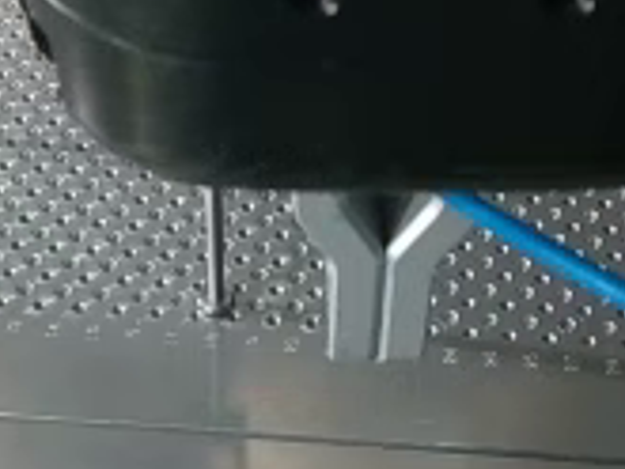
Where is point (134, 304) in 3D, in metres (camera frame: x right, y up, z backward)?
(-0.092, -0.036, -0.589)

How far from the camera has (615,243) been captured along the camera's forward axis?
2.083 ft

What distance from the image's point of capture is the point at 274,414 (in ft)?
1.791

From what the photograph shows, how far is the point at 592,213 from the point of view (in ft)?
2.138

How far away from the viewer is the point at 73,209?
0.634m

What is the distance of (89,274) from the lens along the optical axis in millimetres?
602

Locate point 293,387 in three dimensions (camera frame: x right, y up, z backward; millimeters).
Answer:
(-9, -75, -557)

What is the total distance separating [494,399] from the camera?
558 millimetres

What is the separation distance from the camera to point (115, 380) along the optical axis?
555mm

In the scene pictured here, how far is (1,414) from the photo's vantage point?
53.8cm

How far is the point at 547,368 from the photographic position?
57.3 centimetres

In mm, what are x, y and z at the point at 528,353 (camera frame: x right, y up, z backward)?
(108, -60, -579)

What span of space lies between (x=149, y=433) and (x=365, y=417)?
0.336 ft
